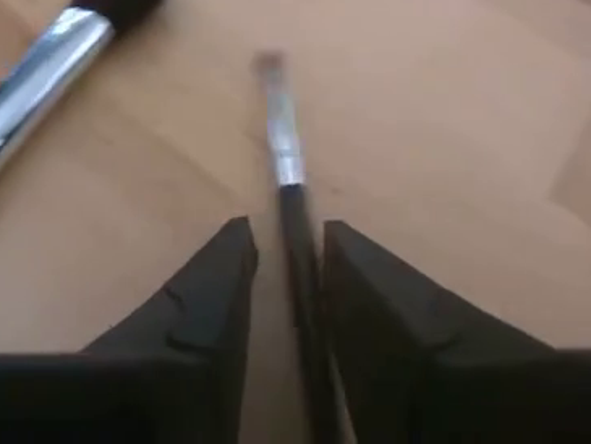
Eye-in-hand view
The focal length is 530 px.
the thin brush located at (282, 135) vertical alignment error from the gripper axis, hand camera:
Up by 0.02 meters.
